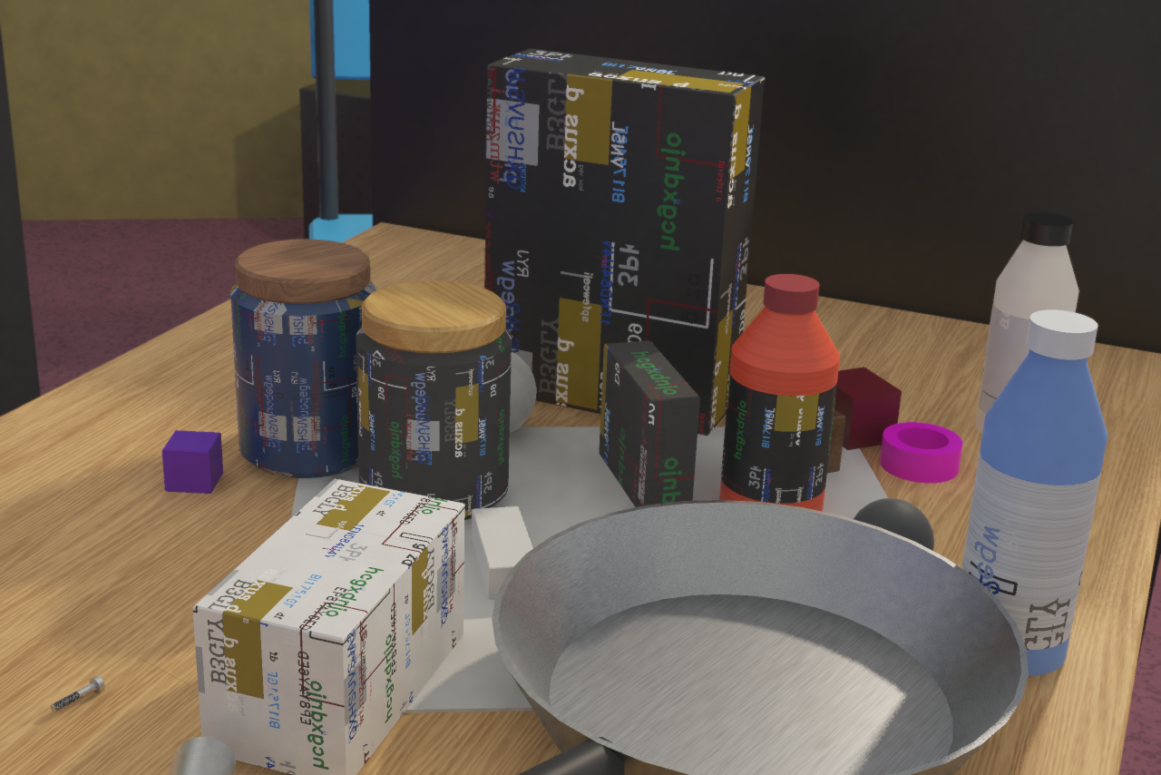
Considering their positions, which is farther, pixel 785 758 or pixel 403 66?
pixel 403 66

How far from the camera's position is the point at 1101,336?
3.879ft

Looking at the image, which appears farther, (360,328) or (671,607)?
(360,328)

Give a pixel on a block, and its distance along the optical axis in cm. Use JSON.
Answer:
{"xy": [192, 462], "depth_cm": 88.8}

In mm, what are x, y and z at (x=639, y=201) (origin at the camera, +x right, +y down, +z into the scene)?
(36, -115, 953)

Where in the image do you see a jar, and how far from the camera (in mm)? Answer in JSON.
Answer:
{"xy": [434, 392], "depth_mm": 831}

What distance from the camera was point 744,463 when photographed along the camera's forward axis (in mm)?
875

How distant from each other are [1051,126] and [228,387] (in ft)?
2.053

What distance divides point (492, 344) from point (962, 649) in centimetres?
29.6

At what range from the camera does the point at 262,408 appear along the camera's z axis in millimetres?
896

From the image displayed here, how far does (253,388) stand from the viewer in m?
0.895

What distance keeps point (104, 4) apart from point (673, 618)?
3.218 meters

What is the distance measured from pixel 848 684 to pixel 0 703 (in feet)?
1.282

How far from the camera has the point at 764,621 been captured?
779mm

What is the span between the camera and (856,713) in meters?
0.708

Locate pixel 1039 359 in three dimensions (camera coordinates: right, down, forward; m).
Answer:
(0.210, -0.013, 0.706)

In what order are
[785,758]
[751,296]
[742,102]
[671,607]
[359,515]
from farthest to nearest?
[751,296] → [742,102] → [671,607] → [359,515] → [785,758]

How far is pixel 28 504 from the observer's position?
2.876ft

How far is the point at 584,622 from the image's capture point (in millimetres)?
765
